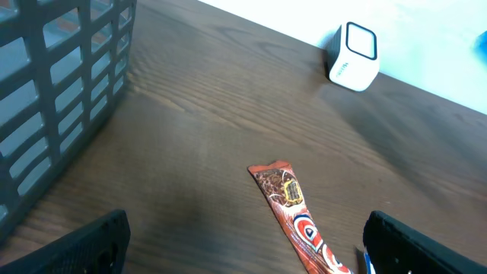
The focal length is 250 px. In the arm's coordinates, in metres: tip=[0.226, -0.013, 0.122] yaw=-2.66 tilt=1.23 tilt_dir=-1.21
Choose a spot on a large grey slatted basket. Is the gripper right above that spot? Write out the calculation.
Large grey slatted basket: pixel (65, 36)
Where the gripper would land: below the picture
Gap right in the picture ≈ -0.103 m
Gap up in the picture ≈ 0.089 m
Picture right, in the arm's axes = (cos(yaw), sin(yaw)) = (cos(-2.66), sin(-2.66)) = (-0.886, -0.463)
Picture up, in the arm's axes = (-sin(yaw), cos(yaw)) = (0.463, -0.886)
Move = gap right × picture right + gap up × picture up = -0.103 × (-0.886, -0.463) + 0.089 × (0.463, -0.886) = (0.132, -0.031) m
Target = tip + move = (0.226, -0.013) + (0.132, -0.031) = (0.358, -0.044) m
Length of the move = √(0.132² + (-0.031)²) = 0.136 m
Lined up (within 0.02 m)? 0.136 ≥ 0.02, so no
